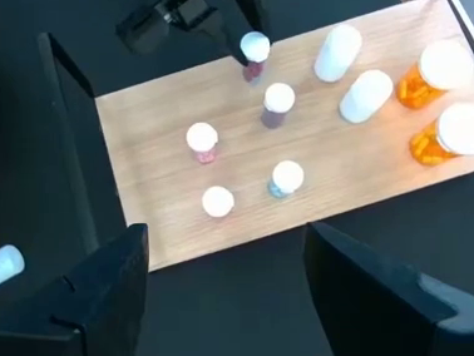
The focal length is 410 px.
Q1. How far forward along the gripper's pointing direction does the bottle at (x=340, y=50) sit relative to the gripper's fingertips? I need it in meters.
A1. 0.299 m more.

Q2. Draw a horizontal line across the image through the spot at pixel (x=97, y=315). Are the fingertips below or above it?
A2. In the image, the fingertips are above the spot at pixel (x=97, y=315).

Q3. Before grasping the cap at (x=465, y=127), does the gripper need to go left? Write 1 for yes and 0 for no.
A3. 0

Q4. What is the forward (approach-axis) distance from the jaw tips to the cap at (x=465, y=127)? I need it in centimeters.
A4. That'd be 24.3 cm.

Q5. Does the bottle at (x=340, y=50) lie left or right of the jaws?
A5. Hmm, right.

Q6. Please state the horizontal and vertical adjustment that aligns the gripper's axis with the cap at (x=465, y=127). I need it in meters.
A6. To center the cap at (x=465, y=127) on the tool axis, the gripper moves 0.219 m to the right and 0.027 m down.

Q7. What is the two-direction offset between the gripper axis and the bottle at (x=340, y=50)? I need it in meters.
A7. You'd move 0.122 m to the right and 0.032 m up.

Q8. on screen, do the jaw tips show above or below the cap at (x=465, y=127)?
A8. The jaw tips appear below the cap at (x=465, y=127) in the 2D image.

